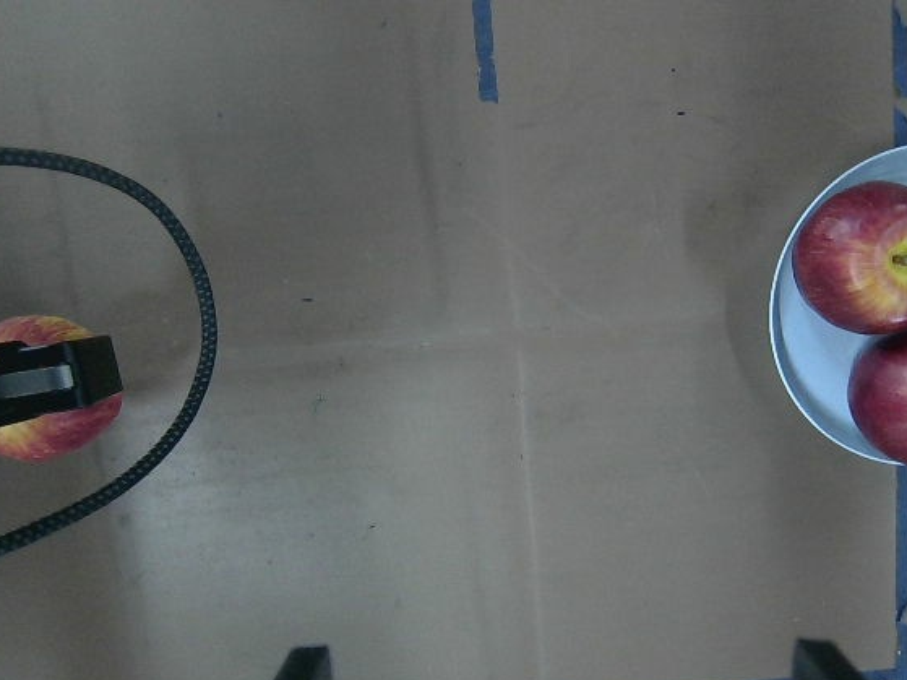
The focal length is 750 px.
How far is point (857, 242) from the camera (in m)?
0.37
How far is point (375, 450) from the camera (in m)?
0.45
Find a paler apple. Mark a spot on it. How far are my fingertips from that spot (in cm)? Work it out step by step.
Where the fingertips would meet: pixel (557, 663), depth: about 16.0 cm
Paler apple: pixel (878, 252), depth: about 36.8 cm
Ahead = object depth - fingertip depth = 36.8 - 16.0 = 20.8 cm
Right of the fingertips: about 17.3 cm
Down from the fingertips: about -12.6 cm
Straight-line distance = sqrt(ahead^2 + right^2 + down^2) = sqrt(20.8^2 + 17.3^2 + (-12.6)^2) = 29.8 cm
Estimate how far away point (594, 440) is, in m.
0.45
